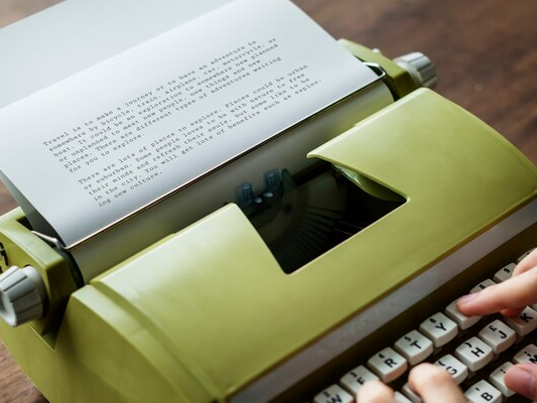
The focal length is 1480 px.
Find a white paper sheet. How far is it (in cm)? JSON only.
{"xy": [164, 111], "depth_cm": 86.8}
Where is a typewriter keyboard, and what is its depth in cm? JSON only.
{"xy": [467, 369], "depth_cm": 80.6}
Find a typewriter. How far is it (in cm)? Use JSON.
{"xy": [297, 313], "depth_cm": 79.0}
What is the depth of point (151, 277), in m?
0.796
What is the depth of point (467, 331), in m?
0.844
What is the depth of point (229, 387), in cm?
76.2
